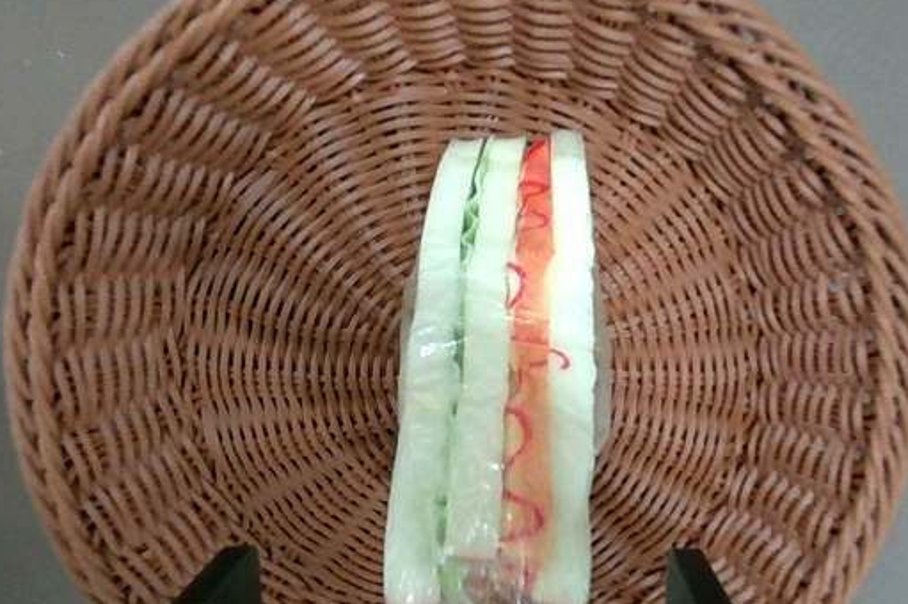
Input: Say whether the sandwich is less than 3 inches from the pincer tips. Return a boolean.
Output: true
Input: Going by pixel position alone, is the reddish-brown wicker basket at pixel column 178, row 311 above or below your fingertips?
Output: above
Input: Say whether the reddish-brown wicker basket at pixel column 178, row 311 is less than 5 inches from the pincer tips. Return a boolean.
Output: false
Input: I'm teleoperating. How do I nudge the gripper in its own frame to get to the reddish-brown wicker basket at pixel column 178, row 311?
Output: 4.5 inches to the left, 1.8 inches up and 4.0 inches forward
